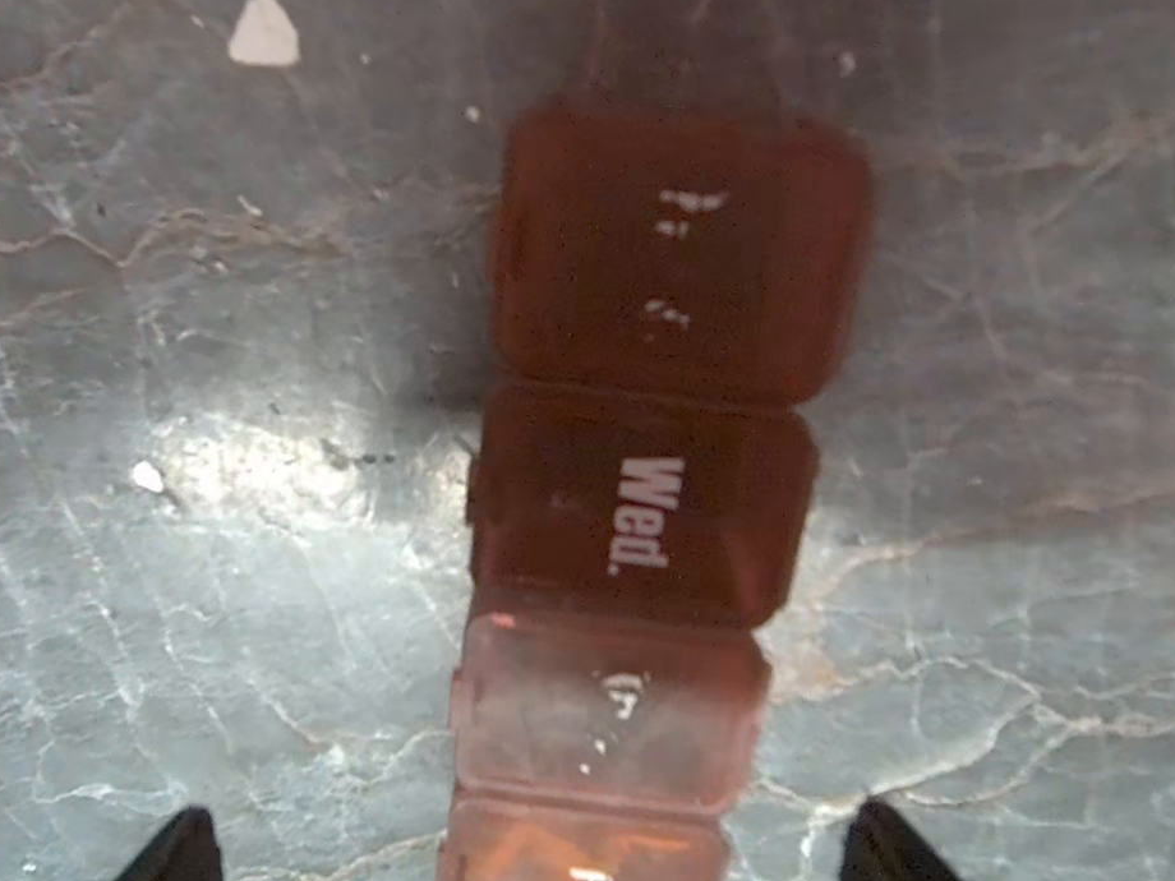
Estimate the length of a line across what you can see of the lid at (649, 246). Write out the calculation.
True span ≈ 4.0 cm
Edges: (494, 229), (858, 271)
Apparent span = √((858 − 494)² + (271 − 229)²) = 366 px
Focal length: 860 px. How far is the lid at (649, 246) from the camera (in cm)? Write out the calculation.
Depth = focal length × true span ÷ apparent span = 860 × 4.0 ÷ 366 = 9.4 cm
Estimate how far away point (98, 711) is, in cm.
14.6
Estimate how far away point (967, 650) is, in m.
0.13
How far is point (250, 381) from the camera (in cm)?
12.5
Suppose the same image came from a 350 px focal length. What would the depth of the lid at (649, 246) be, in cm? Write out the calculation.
Depth = focal length × true span ÷ apparent span = 350 × 4.0 ÷ 366 = 3.8 cm
